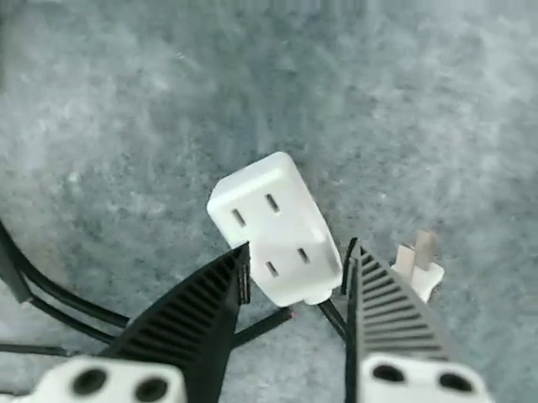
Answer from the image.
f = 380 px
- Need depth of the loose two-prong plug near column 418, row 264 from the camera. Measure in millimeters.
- Approximately 142 millimeters
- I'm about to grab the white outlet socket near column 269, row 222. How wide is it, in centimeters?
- Approximately 2.6 centimeters
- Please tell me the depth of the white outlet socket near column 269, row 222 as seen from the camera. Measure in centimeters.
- Approximately 12.0 centimeters
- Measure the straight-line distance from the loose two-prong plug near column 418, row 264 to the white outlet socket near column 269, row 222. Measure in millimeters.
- Approximately 62 millimeters
